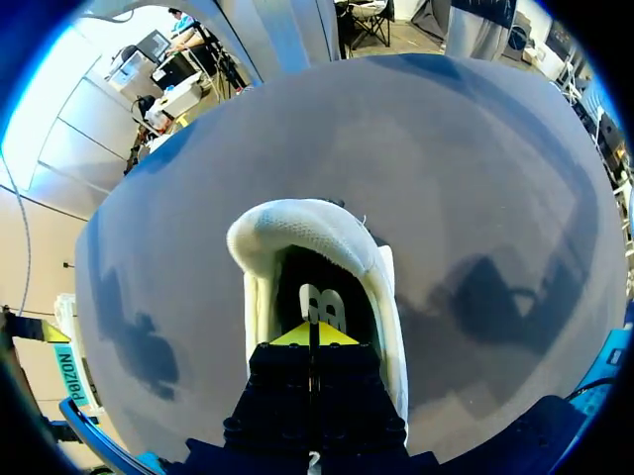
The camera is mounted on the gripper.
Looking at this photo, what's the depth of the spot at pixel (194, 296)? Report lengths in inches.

7.8 inches

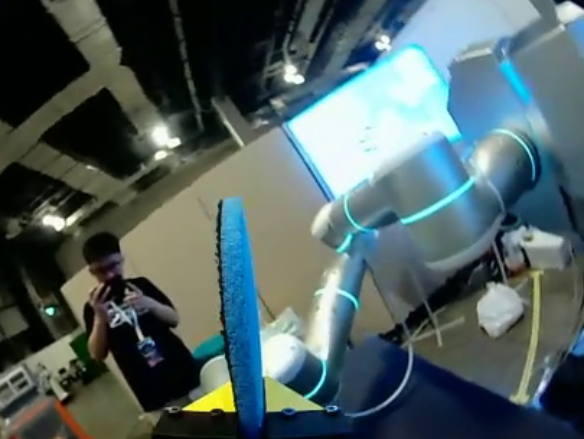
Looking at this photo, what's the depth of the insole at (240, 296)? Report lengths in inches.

3.0 inches

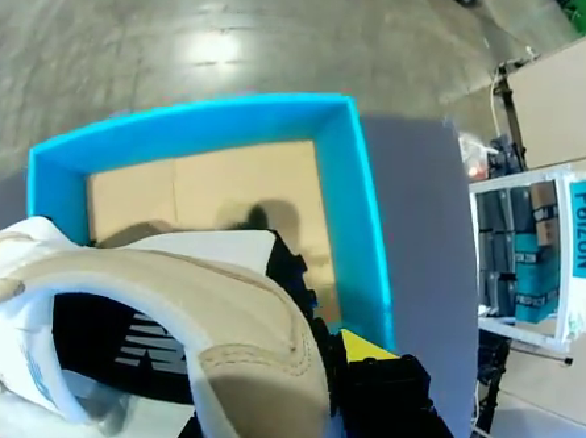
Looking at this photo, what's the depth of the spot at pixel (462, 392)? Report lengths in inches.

17.9 inches

